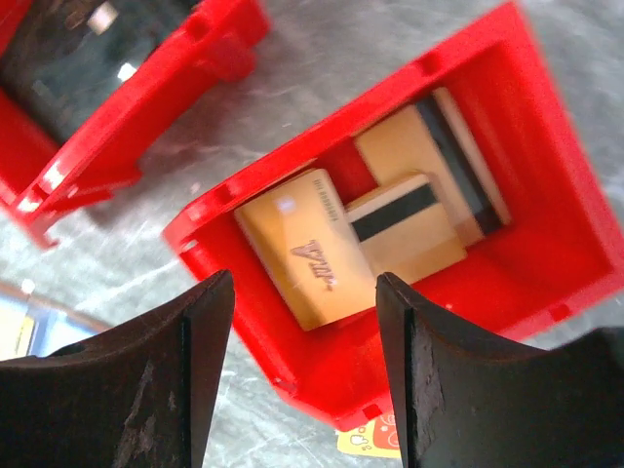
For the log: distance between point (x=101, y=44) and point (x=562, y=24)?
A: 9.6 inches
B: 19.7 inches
A
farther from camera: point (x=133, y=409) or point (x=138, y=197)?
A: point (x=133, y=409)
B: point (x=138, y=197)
B
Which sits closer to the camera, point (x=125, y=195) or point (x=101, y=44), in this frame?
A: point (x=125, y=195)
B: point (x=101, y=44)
B
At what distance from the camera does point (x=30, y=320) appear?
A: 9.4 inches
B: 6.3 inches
A
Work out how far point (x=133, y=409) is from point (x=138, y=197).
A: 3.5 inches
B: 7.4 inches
B
